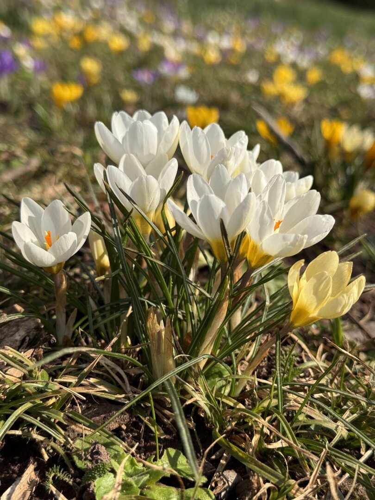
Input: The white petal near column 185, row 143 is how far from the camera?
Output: About 12.3 inches
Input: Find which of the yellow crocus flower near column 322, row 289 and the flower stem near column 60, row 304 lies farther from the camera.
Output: The flower stem
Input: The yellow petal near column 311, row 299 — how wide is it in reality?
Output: About 0.4 inches
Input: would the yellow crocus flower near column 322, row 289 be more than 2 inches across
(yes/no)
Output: No
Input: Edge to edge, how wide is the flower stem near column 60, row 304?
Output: About 0.2 inches
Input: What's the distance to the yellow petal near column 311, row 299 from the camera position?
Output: About 10.9 inches
